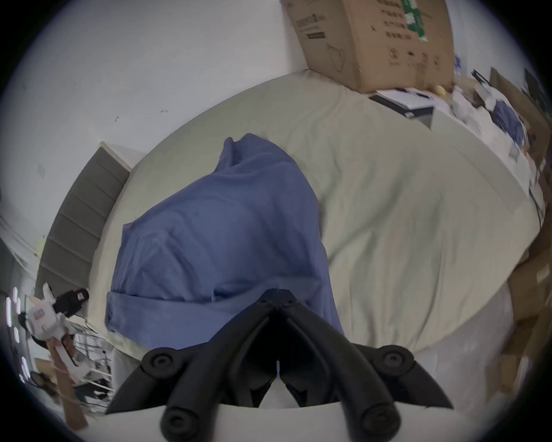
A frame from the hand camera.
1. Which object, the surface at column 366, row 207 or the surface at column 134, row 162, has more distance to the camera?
It's the surface at column 134, row 162.
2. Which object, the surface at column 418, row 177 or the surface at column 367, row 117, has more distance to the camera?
It's the surface at column 367, row 117.
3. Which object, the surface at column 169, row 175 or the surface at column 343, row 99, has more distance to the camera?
It's the surface at column 169, row 175.
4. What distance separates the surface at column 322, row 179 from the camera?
275 millimetres.
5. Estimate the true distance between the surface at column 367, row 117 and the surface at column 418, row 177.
I get 208 millimetres.
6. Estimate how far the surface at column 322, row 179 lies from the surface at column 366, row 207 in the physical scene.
Estimated: 90 millimetres.
